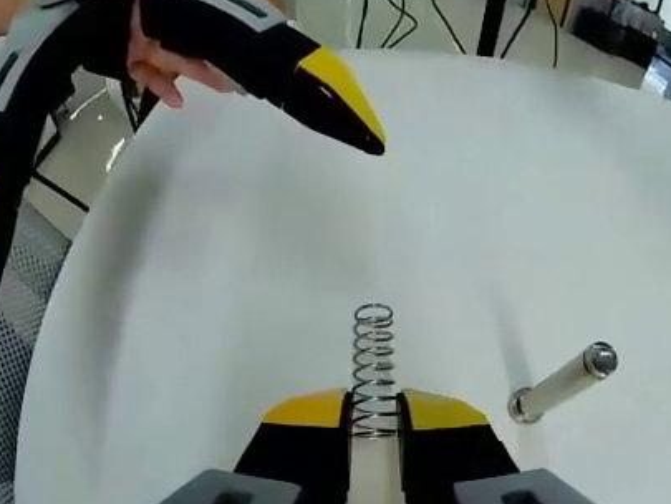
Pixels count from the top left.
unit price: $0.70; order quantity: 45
What's the distance to the point at (x=436, y=178) from the camera position in centimeters?
~22.1 cm.
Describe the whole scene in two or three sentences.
A white table with a curved edge holds a coil spring and an upright metal post with a round base. Black and yellow gripper fingers are on either side of the spring, and a second gripper, with a person's hand near it, comes in from the upper left. Dark cables and other items can be seen on the floor beyond the table.
The pin at (x=564, y=383) vs the point at (x=270, y=266): is the first one nearer the camera?
Yes.
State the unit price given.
The unit price is $0.70.
how far is it the point at (x=410, y=309) to the point at (x=204, y=70)
I need it in centimeters.
~15.3 cm.
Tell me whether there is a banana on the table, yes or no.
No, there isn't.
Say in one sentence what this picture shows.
A gripper with yellow and black fingers is positioned around a metal coil spring on a white table, with another gripper reaching in from the upper left.
